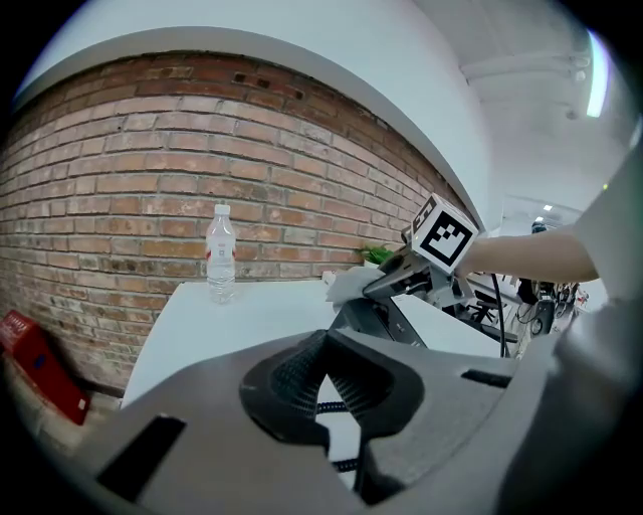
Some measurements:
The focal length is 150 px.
d_depth(the spot at column 387, row 160, the spot at column 291, row 255) - 0.079 meters
d_depth(the spot at column 202, row 176, the phone at column 380, row 320) - 0.069 meters
d_depth(the spot at column 260, row 156, the spot at column 197, row 352) - 0.189 meters
shallower of the spot at column 238, row 270 and the spot at column 255, row 156 - The spot at column 255, row 156
3D distance between the phone at column 380, row 320 and the spot at column 387, row 160 - 0.665 meters
3D dist the spot at column 291, row 255 to the spot at column 255, row 156 - 0.327 meters
